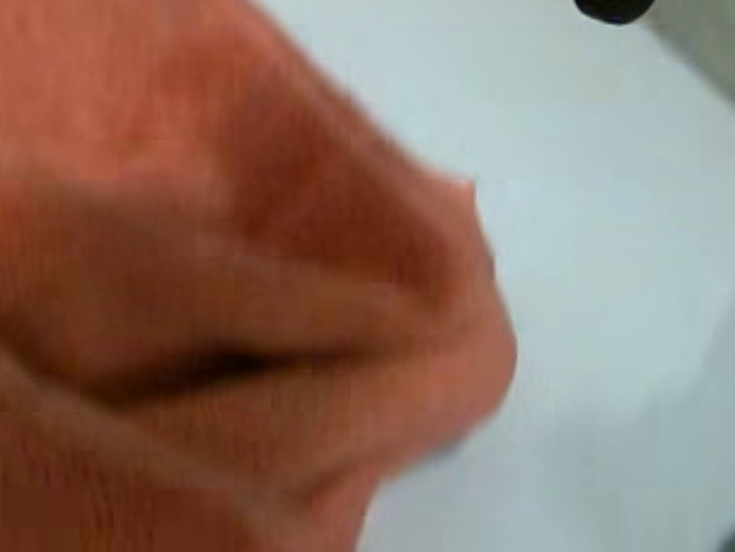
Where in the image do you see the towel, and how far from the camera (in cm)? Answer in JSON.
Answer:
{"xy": [187, 340], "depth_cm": 25.3}

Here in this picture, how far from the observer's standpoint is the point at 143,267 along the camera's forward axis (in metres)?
0.254

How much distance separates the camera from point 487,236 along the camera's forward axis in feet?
1.231

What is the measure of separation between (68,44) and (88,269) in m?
0.097

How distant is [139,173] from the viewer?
0.935 ft

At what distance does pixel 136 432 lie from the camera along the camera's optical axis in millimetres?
227

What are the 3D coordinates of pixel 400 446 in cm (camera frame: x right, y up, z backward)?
(0.8, -4.8, -27.8)

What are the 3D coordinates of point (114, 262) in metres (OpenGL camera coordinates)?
(-0.068, 0.003, -0.251)

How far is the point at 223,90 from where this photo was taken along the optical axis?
314mm

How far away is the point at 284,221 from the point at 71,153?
0.225 feet

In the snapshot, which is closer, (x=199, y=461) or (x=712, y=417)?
(x=199, y=461)

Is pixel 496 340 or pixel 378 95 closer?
pixel 496 340

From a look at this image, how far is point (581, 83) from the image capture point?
523 millimetres

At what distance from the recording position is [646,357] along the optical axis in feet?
1.278

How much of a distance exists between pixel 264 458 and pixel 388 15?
264 mm

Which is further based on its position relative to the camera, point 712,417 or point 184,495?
point 712,417

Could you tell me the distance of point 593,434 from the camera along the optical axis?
342 mm

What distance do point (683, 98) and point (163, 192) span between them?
1.344 feet
